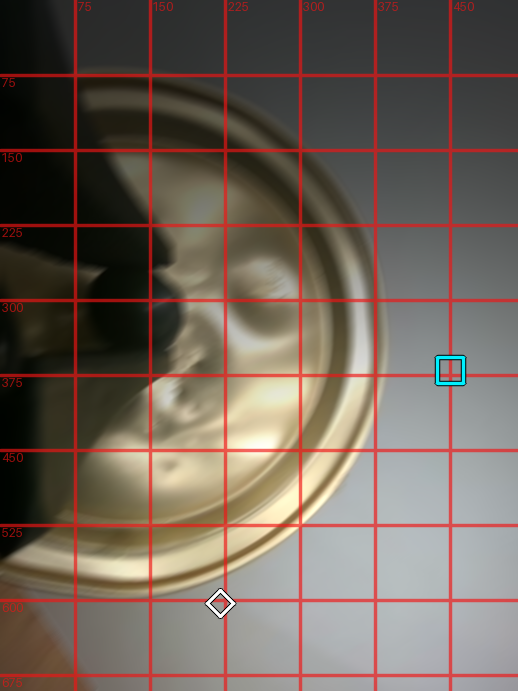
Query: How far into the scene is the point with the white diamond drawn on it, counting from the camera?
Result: 44 centimetres.
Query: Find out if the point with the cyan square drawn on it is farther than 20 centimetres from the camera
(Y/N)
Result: Y.
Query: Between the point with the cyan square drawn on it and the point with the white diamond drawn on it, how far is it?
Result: 33 centimetres.
